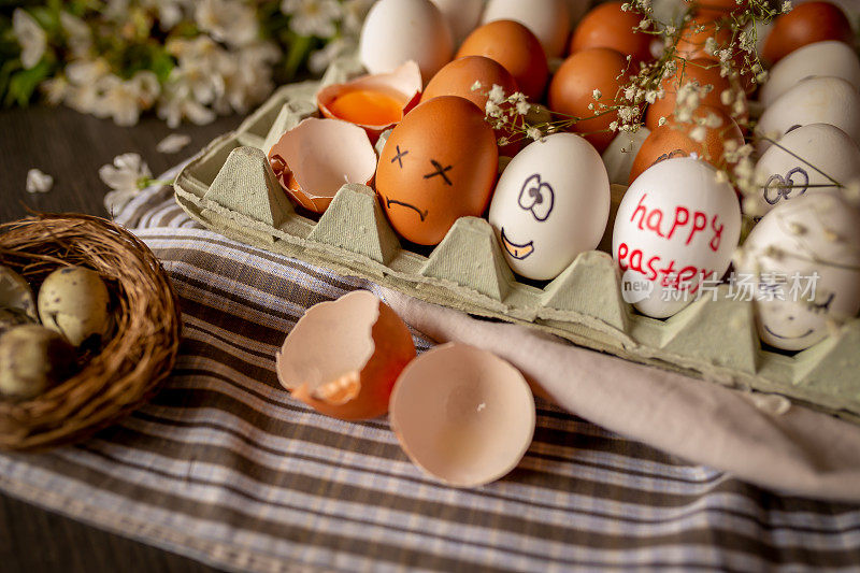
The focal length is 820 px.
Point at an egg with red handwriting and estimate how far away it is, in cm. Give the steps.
Position in the image: (674, 234)
Edge pixels: (646, 314), (700, 161)
Size in the image = √((700 - 646)² + (314 - 161)²) = 162 px
Real size ≈ 5.4 cm
Distance = focal length × real size / size in the image = 820 × 5.4 / 162 = 27.3 cm
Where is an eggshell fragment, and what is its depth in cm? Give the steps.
Position in the image: (462, 415)
Edge pixels: (403, 372), (521, 457)
Size in the image = √((521 - 403)² + (457 - 372)²) = 145 px
Real size ≈ 5.0 cm
Distance = focal length × real size / size in the image = 820 × 5.0 / 145 = 28.3 cm
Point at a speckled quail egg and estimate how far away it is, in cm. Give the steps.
Position in the image: (75, 304)
Edge pixels: (54, 271), (98, 337)
Size in the image = √((98 - 54)² + (337 - 271)²) = 79 px
Real size ≈ 2.7 cm
Distance = focal length × real size / size in the image = 820 × 2.7 / 79 = 28.0 cm
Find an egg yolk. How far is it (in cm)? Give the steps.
Position in the image: (367, 108)
Edge pixels: (329, 104), (402, 111)
Size in the image = √((402 - 329)² + (111 - 104)²) = 73 px
Real size ≈ 3.2 cm
Distance = focal length × real size / size in the image = 820 × 3.2 / 73 = 35.9 cm
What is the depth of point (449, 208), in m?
0.29
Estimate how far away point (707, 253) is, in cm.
27.5
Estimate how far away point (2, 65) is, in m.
0.43
